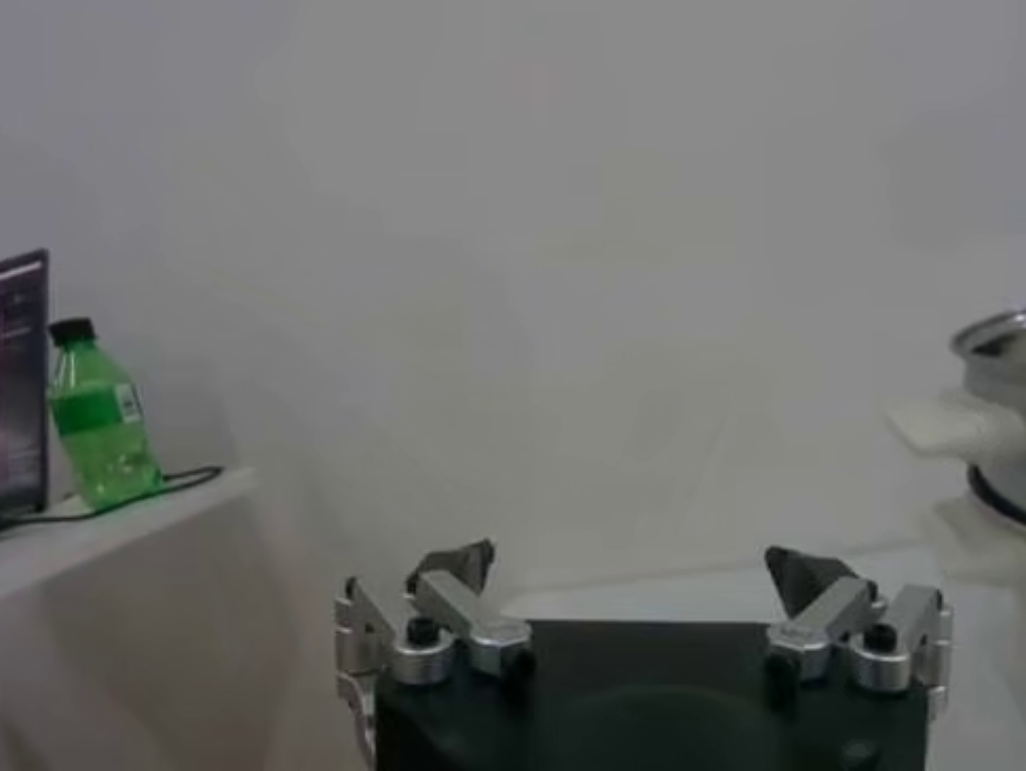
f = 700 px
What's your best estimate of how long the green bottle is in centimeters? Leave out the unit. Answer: 16.4
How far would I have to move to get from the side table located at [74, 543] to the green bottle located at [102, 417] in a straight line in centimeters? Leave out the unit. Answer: 13.5
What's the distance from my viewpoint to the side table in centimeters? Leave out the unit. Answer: 49.9
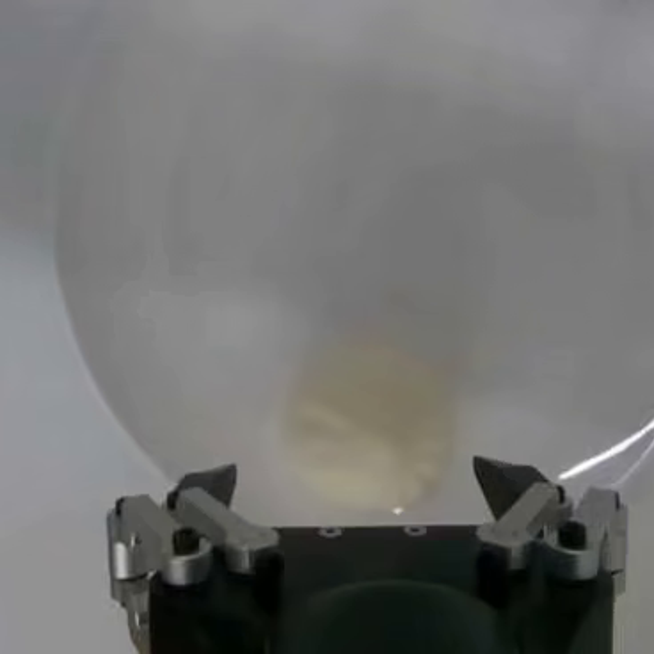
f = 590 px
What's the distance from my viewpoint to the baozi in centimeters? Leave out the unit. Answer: 28.4
